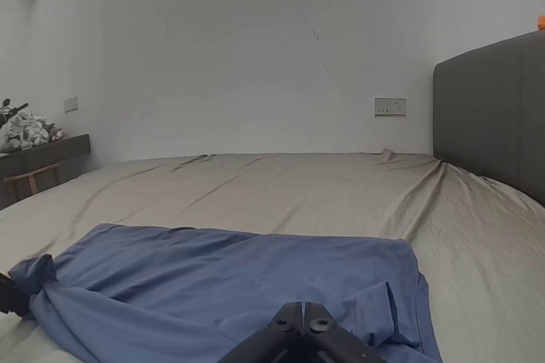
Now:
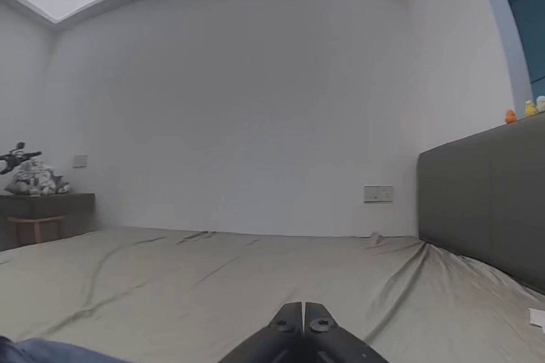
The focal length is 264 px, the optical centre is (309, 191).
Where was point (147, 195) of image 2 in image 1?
[141, 125]
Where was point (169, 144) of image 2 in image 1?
[160, 68]
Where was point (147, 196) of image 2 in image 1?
[141, 126]
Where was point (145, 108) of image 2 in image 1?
[132, 35]
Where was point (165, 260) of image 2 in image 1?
[158, 187]
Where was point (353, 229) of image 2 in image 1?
[362, 146]
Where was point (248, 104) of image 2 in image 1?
[243, 15]
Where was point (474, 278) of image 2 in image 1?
[500, 202]
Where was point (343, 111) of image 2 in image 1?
[350, 18]
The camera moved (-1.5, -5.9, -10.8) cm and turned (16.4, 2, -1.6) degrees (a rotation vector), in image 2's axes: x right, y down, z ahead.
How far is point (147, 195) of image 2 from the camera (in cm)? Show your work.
Same point in image 1: (141, 125)
Lens distortion: too large to triangulate
Estimated depth: about 153.8 cm
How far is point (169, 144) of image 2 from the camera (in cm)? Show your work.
Same point in image 1: (160, 68)
Lens distortion: too large to triangulate
Estimated depth: about 153.1 cm
